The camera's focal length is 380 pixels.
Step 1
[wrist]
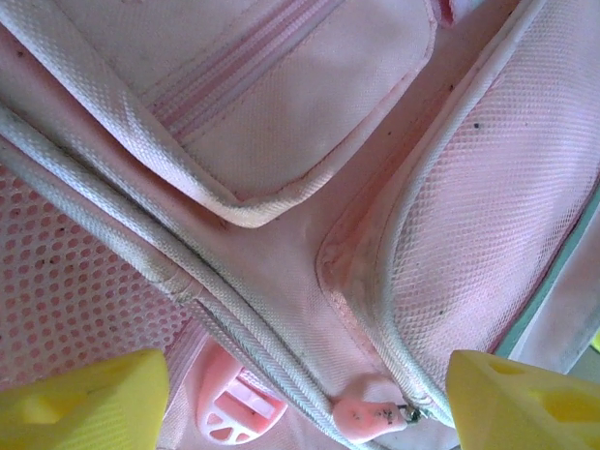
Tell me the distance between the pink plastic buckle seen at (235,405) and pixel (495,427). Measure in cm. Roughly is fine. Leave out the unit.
9
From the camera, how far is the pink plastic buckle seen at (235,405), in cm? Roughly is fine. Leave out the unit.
13
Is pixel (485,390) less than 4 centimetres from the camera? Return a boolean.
False
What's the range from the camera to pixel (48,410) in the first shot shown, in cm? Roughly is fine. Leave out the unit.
7
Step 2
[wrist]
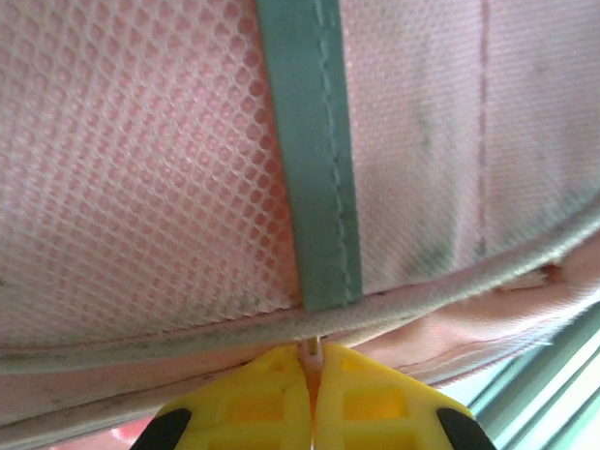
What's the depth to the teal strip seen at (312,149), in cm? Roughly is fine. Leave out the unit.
7
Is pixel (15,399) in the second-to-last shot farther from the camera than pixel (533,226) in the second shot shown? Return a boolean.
False
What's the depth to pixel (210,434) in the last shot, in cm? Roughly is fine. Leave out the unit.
6
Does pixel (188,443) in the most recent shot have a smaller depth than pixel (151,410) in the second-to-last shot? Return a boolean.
True
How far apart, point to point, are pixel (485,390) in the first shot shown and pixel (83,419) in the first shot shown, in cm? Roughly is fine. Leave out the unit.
7
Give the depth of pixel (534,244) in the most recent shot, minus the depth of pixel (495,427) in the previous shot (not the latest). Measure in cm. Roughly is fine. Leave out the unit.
3
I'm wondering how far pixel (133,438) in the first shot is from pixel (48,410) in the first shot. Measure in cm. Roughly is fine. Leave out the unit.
2
